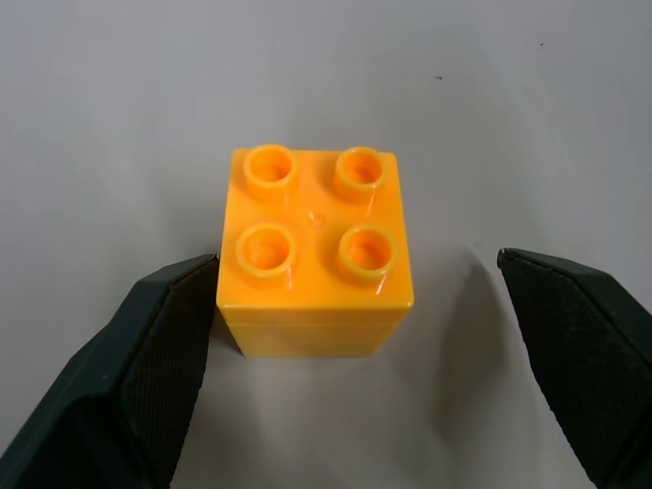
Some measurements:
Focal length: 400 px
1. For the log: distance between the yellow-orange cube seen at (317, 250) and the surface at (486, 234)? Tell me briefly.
My estimate is 6.5 centimeters.
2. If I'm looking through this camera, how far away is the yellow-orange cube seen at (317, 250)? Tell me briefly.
About 7.5 centimeters from the camera.
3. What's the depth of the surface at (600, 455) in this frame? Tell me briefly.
That's 6.4 centimeters.
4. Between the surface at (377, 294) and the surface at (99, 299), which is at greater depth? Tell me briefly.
the surface at (99, 299)
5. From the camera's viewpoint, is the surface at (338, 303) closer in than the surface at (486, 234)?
yes
